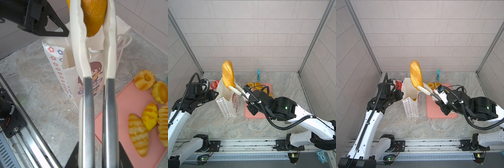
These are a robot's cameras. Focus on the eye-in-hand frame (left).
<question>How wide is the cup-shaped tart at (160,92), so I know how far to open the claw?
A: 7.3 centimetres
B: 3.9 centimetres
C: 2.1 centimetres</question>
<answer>A</answer>
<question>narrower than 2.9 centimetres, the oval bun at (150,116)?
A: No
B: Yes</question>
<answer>A</answer>
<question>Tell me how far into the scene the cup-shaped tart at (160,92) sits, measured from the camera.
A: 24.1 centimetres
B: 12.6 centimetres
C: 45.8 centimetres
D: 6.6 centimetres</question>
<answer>C</answer>
